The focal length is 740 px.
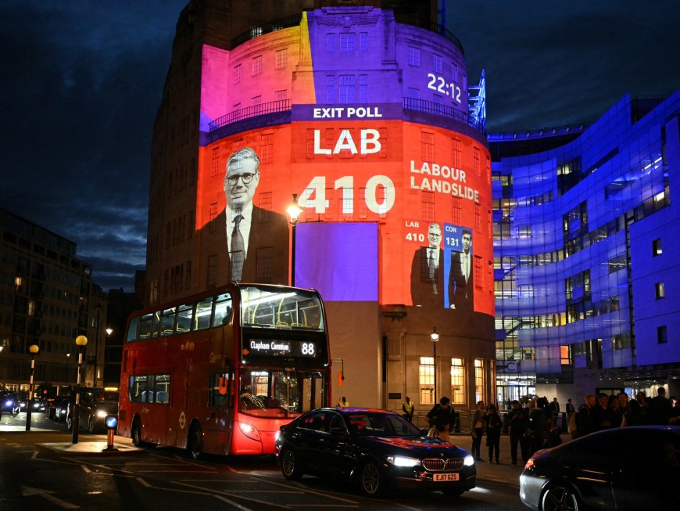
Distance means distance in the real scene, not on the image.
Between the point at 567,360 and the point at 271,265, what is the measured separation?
142ft

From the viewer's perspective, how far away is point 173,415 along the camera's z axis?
72.9 ft

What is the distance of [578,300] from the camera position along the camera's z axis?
74.4 m

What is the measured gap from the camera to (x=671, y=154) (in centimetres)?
5469

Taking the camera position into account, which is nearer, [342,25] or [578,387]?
[342,25]

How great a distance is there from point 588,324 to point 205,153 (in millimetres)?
40963

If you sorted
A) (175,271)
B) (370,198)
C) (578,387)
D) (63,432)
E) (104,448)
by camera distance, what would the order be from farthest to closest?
1. (578,387)
2. (175,271)
3. (370,198)
4. (63,432)
5. (104,448)

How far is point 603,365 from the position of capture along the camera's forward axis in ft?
219

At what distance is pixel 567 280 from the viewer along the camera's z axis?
77750 mm

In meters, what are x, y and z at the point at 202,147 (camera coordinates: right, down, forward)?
(-9.57, -7.48, 51.22)

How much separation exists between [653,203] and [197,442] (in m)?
47.5

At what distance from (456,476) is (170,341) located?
12.1 metres

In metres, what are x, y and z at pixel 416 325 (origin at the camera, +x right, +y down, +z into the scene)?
(4.64, 4.24, 44.53)

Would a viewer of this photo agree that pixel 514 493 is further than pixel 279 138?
No

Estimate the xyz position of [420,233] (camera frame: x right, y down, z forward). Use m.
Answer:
(4.93, -1.35, 45.44)

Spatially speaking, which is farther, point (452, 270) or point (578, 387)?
point (578, 387)

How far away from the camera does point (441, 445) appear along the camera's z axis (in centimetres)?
1378

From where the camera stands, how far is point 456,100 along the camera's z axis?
51406 mm

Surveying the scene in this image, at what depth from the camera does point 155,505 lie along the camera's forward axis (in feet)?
39.4

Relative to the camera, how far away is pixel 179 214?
176 feet

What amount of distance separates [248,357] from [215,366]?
1.46m

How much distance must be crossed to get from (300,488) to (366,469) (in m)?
1.72

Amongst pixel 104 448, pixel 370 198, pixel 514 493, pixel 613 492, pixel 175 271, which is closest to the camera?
pixel 613 492
